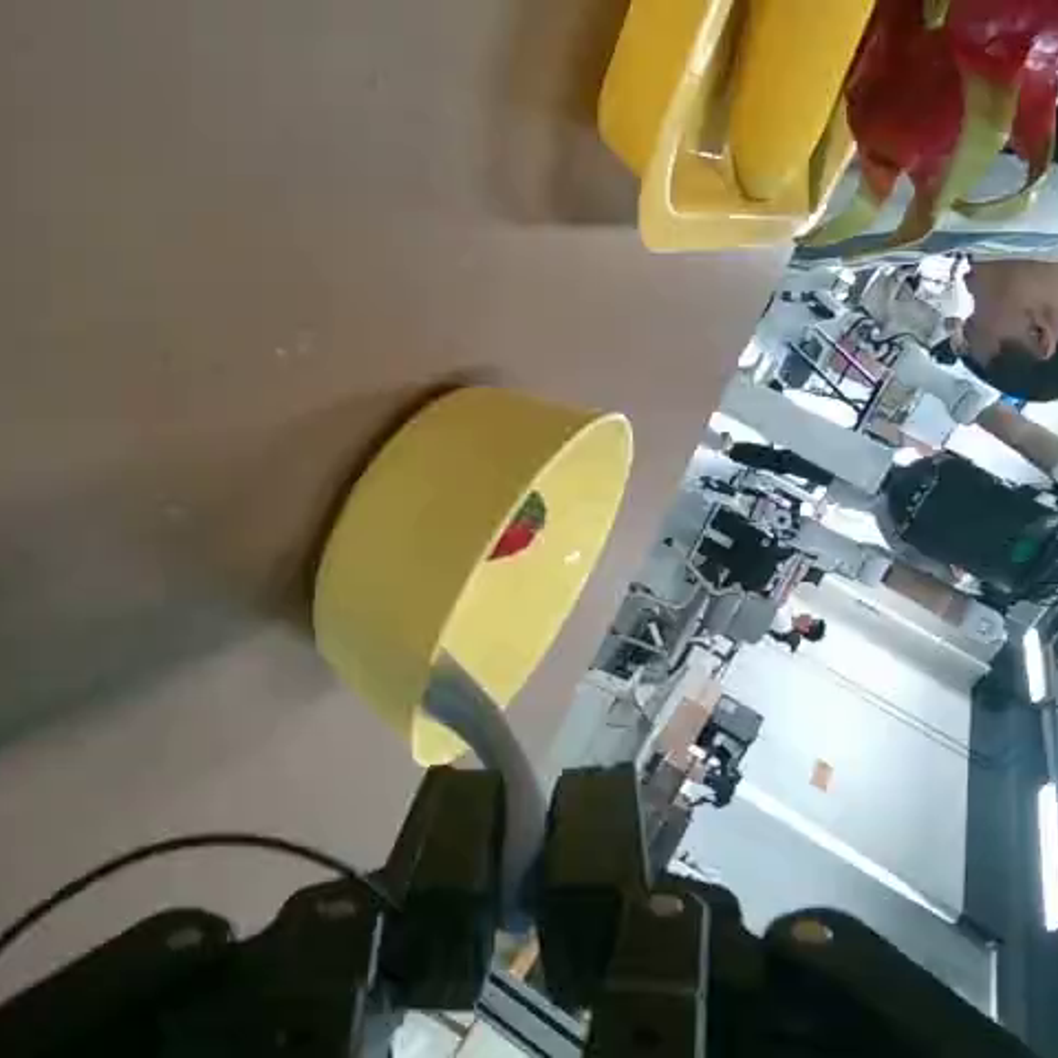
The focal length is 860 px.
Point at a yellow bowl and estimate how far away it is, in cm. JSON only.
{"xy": [466, 563], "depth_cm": 20.1}
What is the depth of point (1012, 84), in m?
0.286
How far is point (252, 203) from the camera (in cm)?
14.9
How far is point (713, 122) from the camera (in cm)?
30.7
